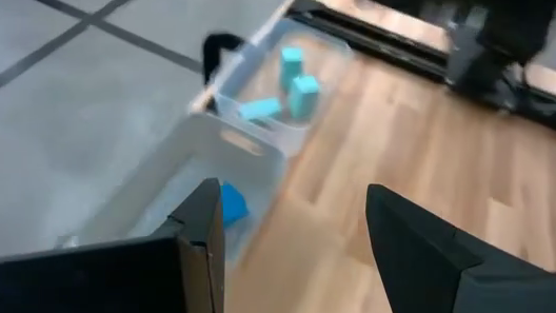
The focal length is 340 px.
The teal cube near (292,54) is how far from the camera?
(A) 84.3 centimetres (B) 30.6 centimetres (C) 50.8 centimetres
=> C
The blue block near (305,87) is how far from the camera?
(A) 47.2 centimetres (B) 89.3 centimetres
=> A
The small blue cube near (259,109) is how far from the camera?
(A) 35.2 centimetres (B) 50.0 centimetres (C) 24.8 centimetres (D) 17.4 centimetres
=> B
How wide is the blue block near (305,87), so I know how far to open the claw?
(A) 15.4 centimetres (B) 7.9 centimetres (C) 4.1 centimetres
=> C
